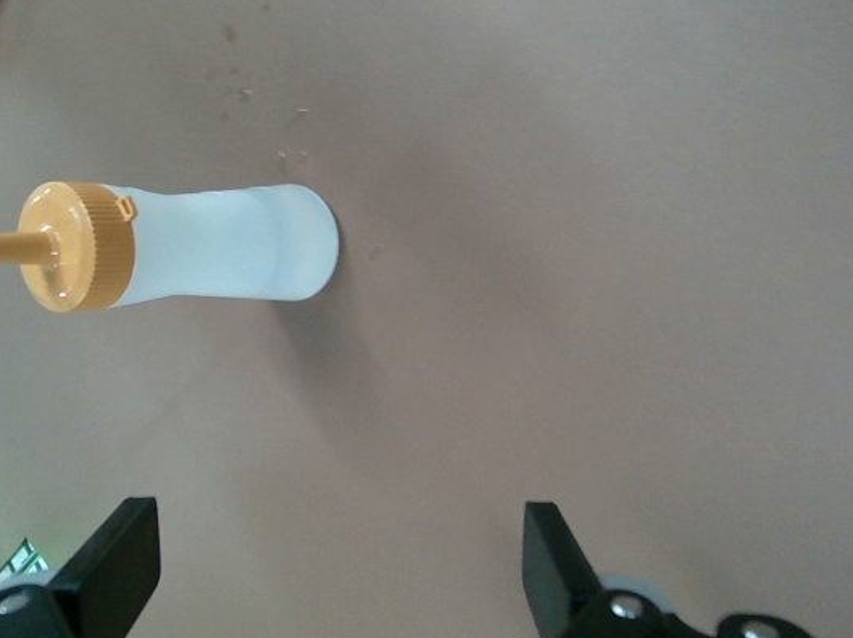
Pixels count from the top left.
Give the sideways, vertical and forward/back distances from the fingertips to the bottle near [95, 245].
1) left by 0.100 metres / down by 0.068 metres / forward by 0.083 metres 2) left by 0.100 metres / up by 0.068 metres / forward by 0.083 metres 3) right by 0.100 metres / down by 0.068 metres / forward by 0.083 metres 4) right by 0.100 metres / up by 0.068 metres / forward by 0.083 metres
2) left by 0.100 metres / up by 0.068 metres / forward by 0.083 metres
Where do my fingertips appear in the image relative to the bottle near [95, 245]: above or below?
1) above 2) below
2) below
